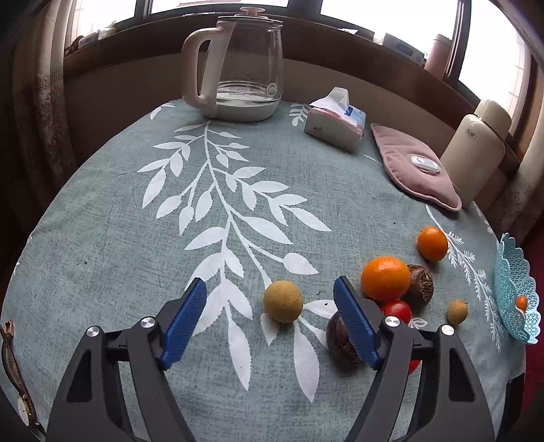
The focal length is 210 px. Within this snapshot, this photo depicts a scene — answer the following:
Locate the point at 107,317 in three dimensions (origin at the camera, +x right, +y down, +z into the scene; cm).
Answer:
(-11.4, 6.5, 10.2)

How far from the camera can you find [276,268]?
6.26 inches

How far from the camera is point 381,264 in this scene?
0.141 meters

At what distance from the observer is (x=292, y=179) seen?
23.0 cm

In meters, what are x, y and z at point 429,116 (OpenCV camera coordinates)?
(0.461, -0.313, 0.411)

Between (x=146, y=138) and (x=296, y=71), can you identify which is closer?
(x=146, y=138)

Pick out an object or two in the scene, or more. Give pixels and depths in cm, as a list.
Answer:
- round tan fruit (282, 301): 12.3 cm

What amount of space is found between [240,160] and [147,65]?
501 mm

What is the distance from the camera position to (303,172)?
24.0cm

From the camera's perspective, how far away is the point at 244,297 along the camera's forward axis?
139 millimetres

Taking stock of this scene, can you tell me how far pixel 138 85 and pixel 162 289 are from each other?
613mm

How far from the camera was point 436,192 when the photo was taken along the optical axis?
250 mm

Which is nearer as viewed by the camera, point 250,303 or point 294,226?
point 250,303

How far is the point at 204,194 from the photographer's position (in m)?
0.192

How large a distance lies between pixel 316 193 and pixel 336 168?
0.211 feet

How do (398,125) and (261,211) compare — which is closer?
(261,211)

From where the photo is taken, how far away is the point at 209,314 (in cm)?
12.7

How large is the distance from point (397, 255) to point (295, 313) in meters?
0.135
